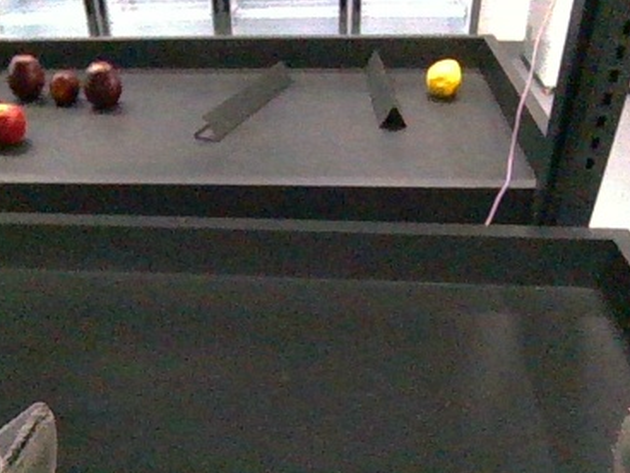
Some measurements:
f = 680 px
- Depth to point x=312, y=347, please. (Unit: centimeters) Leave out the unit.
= 74.7
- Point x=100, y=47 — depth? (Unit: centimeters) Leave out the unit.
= 155.9
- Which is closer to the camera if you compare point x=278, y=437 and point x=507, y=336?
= point x=278, y=437
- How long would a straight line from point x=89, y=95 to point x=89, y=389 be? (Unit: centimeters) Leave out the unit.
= 83.6
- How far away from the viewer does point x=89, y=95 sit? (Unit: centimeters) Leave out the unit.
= 135.5
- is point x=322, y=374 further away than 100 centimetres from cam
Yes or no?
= No
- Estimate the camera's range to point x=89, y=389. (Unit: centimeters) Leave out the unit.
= 67.7
